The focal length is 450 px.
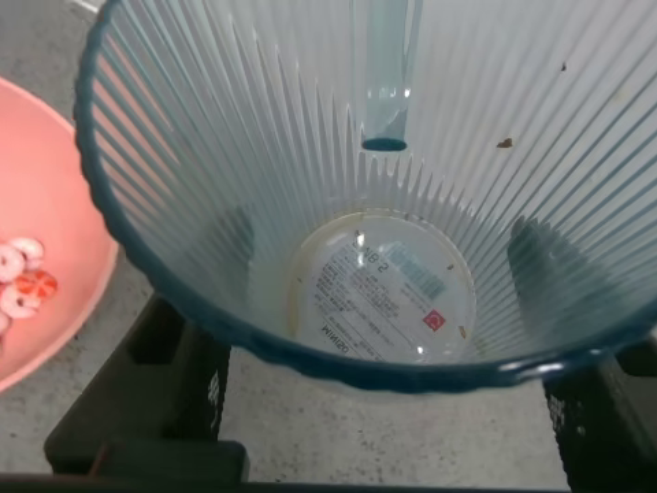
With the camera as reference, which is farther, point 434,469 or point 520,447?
point 520,447

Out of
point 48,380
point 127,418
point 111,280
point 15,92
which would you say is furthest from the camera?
point 111,280

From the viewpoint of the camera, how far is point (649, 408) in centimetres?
7.0

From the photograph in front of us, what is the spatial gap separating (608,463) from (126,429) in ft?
0.262

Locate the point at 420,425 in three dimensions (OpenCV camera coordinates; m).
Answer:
(0.065, 0.125, 0.306)

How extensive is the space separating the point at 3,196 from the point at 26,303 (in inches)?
2.13

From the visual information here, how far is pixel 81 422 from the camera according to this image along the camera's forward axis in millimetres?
68

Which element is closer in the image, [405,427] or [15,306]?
[15,306]

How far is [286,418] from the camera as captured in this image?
260 mm

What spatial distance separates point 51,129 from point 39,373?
0.367 ft

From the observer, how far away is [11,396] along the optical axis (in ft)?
0.657

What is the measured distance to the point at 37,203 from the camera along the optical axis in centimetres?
21.7

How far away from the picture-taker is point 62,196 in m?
0.211

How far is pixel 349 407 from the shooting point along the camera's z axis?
0.932 feet

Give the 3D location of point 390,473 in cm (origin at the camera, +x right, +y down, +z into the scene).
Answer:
(4.0, 14.3, 27.7)

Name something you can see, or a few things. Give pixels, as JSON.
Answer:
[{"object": "ribbed cup", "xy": [401, 206]}]

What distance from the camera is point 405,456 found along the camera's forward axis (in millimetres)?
289

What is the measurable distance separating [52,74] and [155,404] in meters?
0.292
